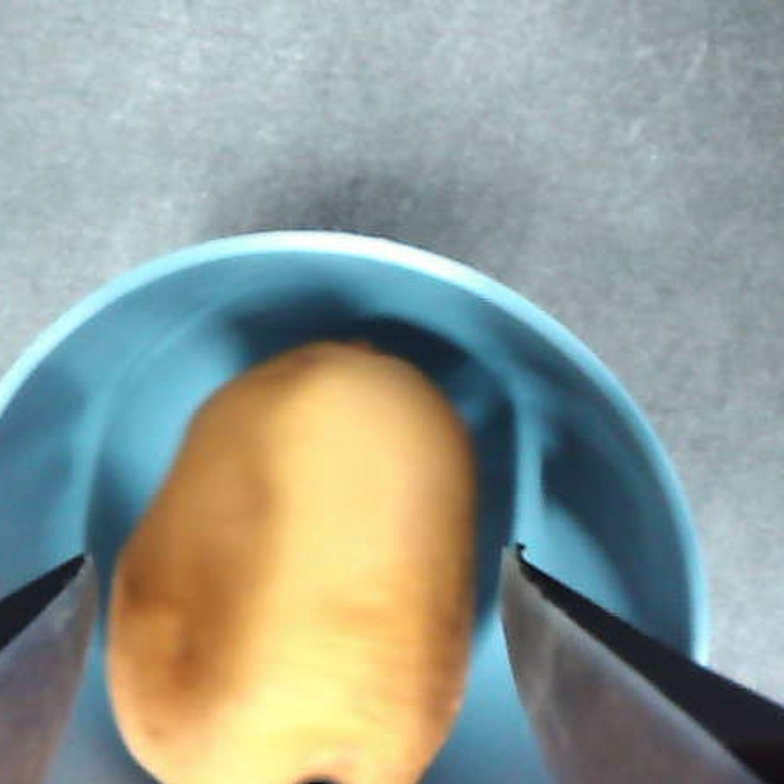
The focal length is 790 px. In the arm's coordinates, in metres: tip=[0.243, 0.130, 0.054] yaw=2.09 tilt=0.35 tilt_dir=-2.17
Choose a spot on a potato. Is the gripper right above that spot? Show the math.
Potato: pixel (306, 585)
Going straight down, the gripper lands at: (308, 574)
Offset right in the image ≈ 0.001 m
Offset up in the image ≈ 0.003 m
Image right, in the arm's axes = (cos(yaw), sin(yaw)) = (cos(2.09), sin(2.09)) = (-0.496, 0.868)
Image up, in the arm's axes = (-sin(yaw), cos(yaw)) = (-0.868, -0.496)
Move = offset right × image right + offset up × image up = 0.001 × (-0.496, 0.868) + 0.003 × (-0.868, -0.496) = (-0.003, -0.001) m
Target = tip + move = (0.243, 0.130) + (-0.003, -0.001) = (0.240, 0.129) m
Distance to move = √((-0.003)² + (-0.001)²) = 0.003 m
Lined up (within 0.02 m)? 0.003 < 0.02, so yes
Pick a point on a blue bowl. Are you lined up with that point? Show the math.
Blue bowl: pixel (30, 424)
Going straight down, the gripper lands at: (308, 574)
Offset right in the image ≈ -0.048 m
Offset up in the image ≈ 0.024 m
Image right, in the arm's axes = (cos(yaw), sin(yaw)) = (cos(2.09), sin(2.09)) = (-0.496, 0.868)
Image up, in the arm's axes = (-sin(yaw), cos(yaw)) = (-0.868, -0.496)
Move = offset right × image right + offset up × image up = -0.048 × (-0.496, 0.868) + 0.024 × (-0.868, -0.496) = (0.003, -0.054) m
Target = tip + move = (0.243, 0.130) + (0.003, -0.054) = (0.246, 0.076) m
Distance to move = √(0.003² + (-0.054)²) = 0.054 m
Lined up (within 0.02 m)? 0.054 ≥ 0.02, so no
